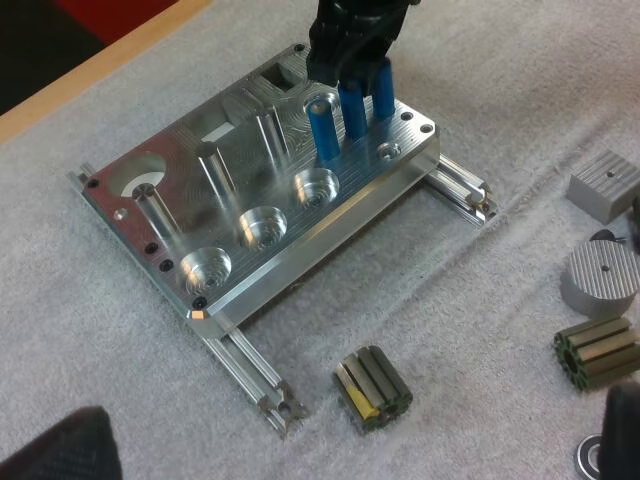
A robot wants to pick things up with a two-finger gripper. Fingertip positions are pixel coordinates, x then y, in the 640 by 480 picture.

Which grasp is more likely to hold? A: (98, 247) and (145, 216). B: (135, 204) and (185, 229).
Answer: B

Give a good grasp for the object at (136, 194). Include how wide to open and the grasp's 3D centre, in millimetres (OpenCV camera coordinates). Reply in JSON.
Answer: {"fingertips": [[136, 231], [183, 203]], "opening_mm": 38, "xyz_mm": [-124, -24, 439]}

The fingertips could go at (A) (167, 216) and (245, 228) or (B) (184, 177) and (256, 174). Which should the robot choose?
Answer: B

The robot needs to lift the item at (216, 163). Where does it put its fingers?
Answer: [[196, 187], [242, 166]]

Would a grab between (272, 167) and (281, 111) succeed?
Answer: Yes

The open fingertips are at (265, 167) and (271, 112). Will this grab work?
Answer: Yes

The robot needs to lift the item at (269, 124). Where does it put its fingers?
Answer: [[266, 168], [285, 110]]

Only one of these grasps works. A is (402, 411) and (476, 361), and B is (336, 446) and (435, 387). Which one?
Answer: B

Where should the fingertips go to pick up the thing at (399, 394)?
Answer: [[333, 417], [409, 370]]

